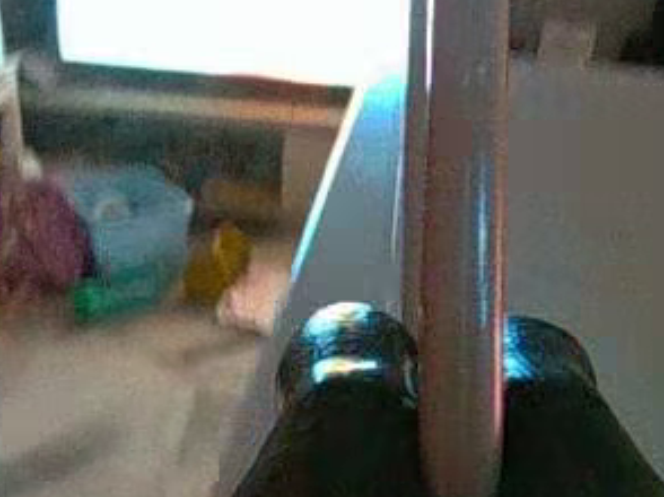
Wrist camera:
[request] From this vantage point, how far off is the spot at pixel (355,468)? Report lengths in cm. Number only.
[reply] 6.7
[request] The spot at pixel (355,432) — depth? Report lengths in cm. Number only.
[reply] 7.0
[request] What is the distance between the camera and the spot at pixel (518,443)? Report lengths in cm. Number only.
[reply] 6.9
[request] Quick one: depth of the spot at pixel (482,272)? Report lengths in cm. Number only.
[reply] 7.1
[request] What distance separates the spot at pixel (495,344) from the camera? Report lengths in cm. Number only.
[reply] 7.0
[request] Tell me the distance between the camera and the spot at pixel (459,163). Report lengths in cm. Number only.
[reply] 7.3
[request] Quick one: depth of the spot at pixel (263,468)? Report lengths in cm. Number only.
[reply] 7.0
